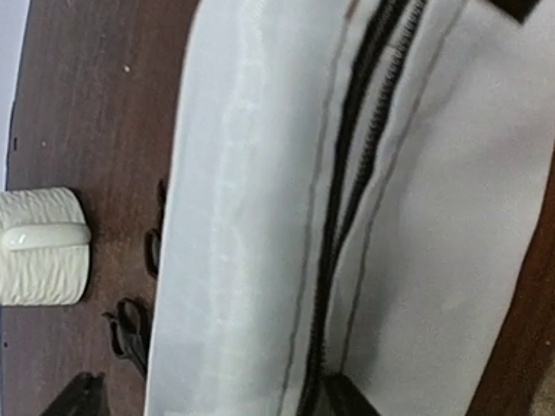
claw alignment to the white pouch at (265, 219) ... Right 1 cm and up 5 cm
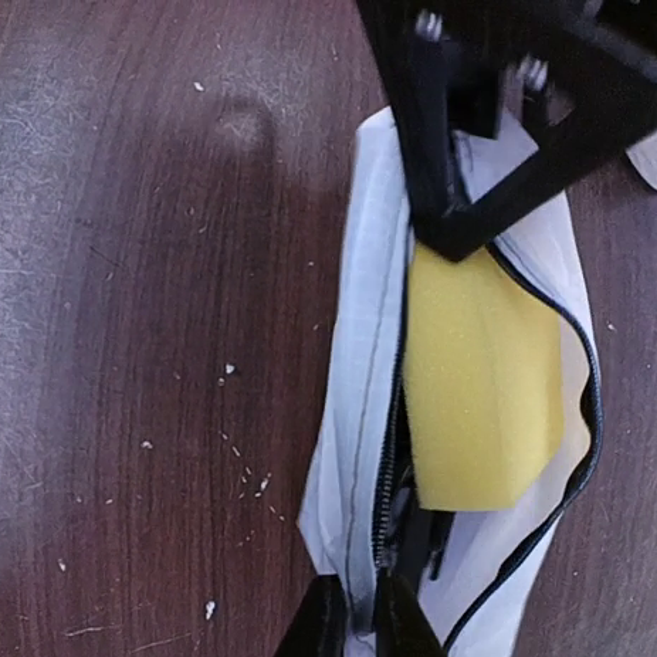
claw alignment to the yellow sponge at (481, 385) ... Right 3 cm and up 3 cm
